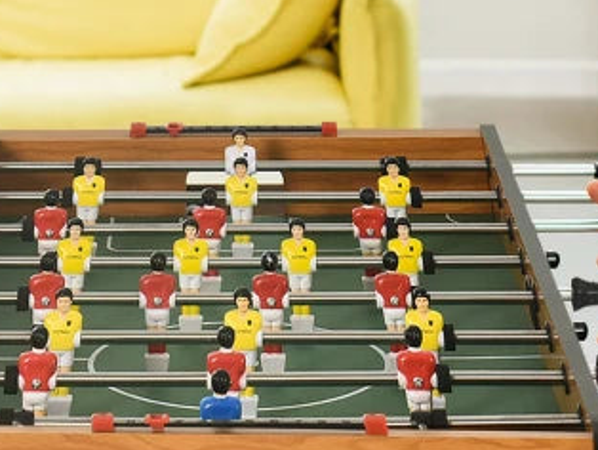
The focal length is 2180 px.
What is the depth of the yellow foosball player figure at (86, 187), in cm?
234.4
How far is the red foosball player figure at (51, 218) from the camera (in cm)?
221.3
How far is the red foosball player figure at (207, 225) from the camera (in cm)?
224.4
